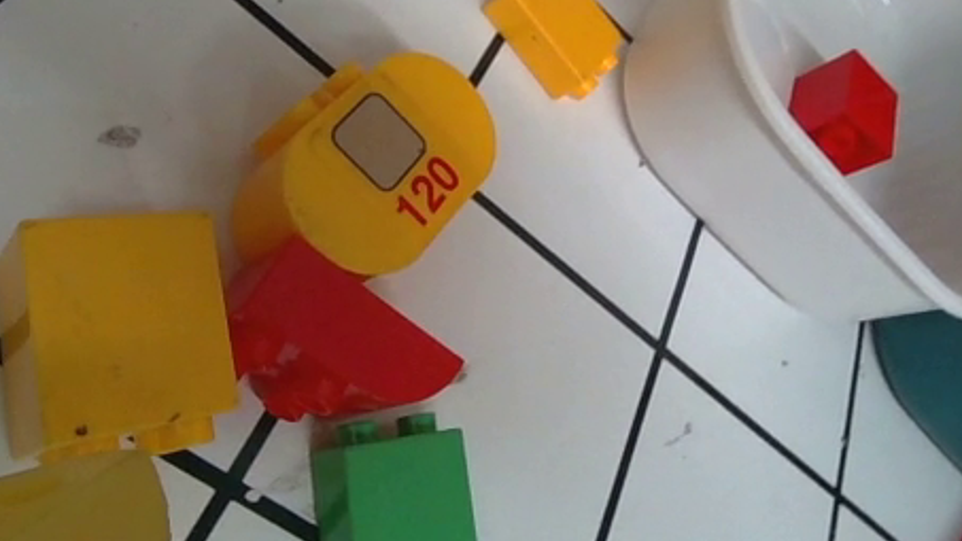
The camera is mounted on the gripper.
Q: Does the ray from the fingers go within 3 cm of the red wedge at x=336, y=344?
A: no
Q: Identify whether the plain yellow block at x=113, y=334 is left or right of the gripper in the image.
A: left
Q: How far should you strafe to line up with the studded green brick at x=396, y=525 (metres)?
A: left: 0.039 m
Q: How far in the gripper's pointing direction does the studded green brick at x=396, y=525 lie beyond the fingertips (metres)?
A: 0.062 m
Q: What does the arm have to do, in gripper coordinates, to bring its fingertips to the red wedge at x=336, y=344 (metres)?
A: left: 0.048 m, down: 0.031 m and forward: 0.069 m
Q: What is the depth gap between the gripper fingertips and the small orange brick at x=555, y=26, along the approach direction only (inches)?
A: 7.6 in
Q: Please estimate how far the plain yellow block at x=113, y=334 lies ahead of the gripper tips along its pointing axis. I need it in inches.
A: 1.9 in
